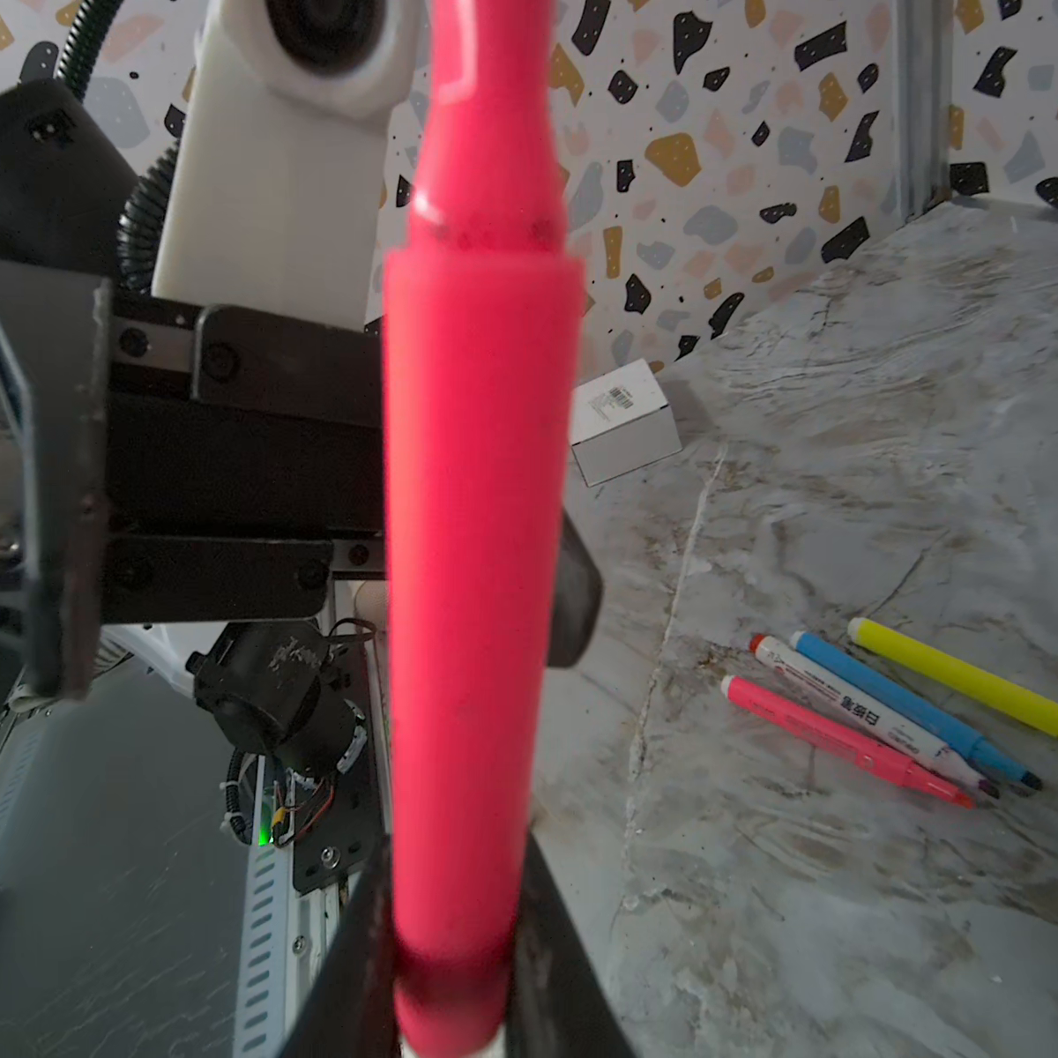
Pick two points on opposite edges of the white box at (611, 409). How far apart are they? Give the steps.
Actual span ≈ 9.6 cm
Edge pixels: (598, 377), (636, 468)
Span in the image = √((636 − 598)² + (468 − 377)²) = 99 px
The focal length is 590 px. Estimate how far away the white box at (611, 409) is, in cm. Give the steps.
Depth = focal length × actual span ÷ span in the image = 590 × 9.6 ÷ 99 = 57.2 cm
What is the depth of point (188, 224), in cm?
12.4
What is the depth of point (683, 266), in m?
0.665
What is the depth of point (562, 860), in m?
0.354
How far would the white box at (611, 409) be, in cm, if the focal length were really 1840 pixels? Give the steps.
Depth = focal length × actual span ÷ span in the image = 1840 × 9.6 ÷ 99 = 178.4 cm
